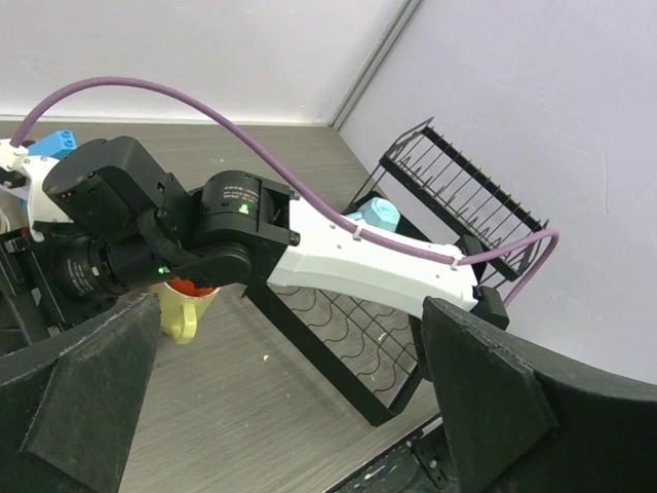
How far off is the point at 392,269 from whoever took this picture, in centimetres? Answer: 35.7
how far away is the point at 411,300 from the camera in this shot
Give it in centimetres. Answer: 37.6
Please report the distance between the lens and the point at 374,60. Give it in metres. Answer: 1.070
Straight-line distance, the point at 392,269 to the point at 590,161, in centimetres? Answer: 63.9
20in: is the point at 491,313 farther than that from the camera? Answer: no
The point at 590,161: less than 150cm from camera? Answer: yes
